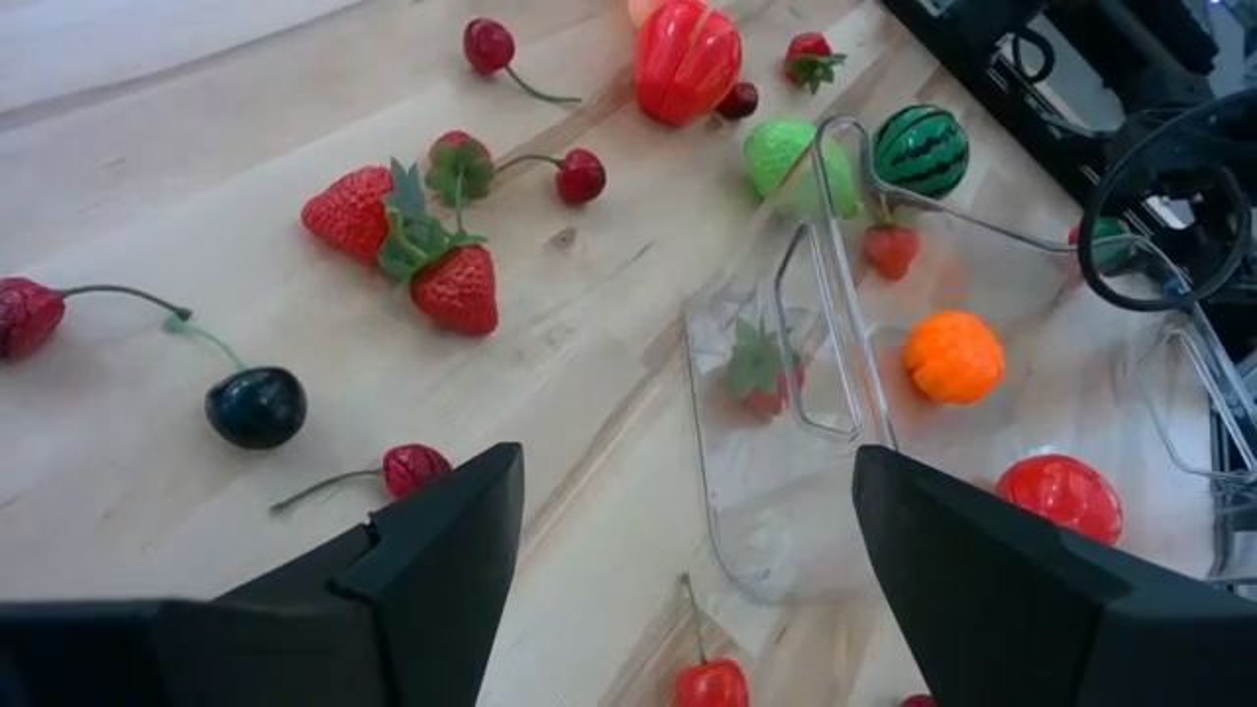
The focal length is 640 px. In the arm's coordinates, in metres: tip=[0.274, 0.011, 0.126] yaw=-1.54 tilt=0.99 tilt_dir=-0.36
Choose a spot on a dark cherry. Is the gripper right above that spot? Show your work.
Dark cherry: at (256, 401)
Where the gripper would land: (469, 597)
Offset right in the picture ≈ -0.075 m
Offset up in the picture ≈ 0.045 m
Picture right, in the arm's axes = (cos(yaw), sin(yaw)) = (cos(-1.54), sin(-1.54)) = (0.031, -1.000)
Picture up, in the arm's axes = (-sin(yaw), cos(yaw)) = (1.000, 0.031)
Move = offset right × picture right + offset up × picture up = -0.075 × (0.031, -1.000) + 0.045 × (1.000, 0.031) = (0.043, 0.076) m
Goal = tip + move = (0.274, 0.011) + (0.043, 0.076) = (0.317, 0.087) m
Length of the move = √(0.043² + 0.076²) = 0.087 m
Lined up (within 0.02 m)? 0.087 ≥ 0.02, so no
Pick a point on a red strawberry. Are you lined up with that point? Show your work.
Red strawberry: at (342, 215)
Where the gripper would land: (469, 597)
Offset right in the picture ≈ -0.067 m
Offset up in the picture ≈ 0.115 m
Picture right, in the arm's axes = (cos(yaw), sin(yaw)) = (cos(-1.54), sin(-1.54)) = (0.031, -1.000)
Picture up, in the arm's axes = (-sin(yaw), cos(yaw)) = (1.000, 0.031)
Move = offset right × picture right + offset up × picture up = -0.067 × (0.031, -1.000) + 0.115 × (1.000, 0.031) = (0.113, 0.071) m
Goal = tip + move = (0.274, 0.011) + (0.113, 0.071) = (0.387, 0.082) m
Length of the move = √(0.113² + 0.071²) = 0.133 m
Lined up (within 0.02 m)? 0.133 ≥ 0.02, so no
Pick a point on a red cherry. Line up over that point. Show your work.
Red cherry: at (486, 38)
Where the gripper would land: (469, 597)
Offset right in the picture ≈ -0.033 m, ignoring height (the point only appears right of the landing spot because of the viewpoint)
Offset up in the picture ≈ 0.238 m
Picture right, in the arm's axes = (cos(yaw), sin(yaw)) = (cos(-1.54), sin(-1.54)) = (0.031, -1.000)
Picture up, in the arm's axes = (-sin(yaw), cos(yaw)) = (1.000, 0.031)
Move = offset right × picture right + offset up × picture up = -0.033 × (0.031, -1.000) + 0.238 × (1.000, 0.031) = (0.237, 0.040) m
Goal = tip + move = (0.274, 0.011) + (0.237, 0.040) = (0.511, 0.051) m
Length of the move = √(0.237² + 0.040²) = 0.240 m
Lined up before moving (within 0.02 m)? 0.240 ≥ 0.02, so no
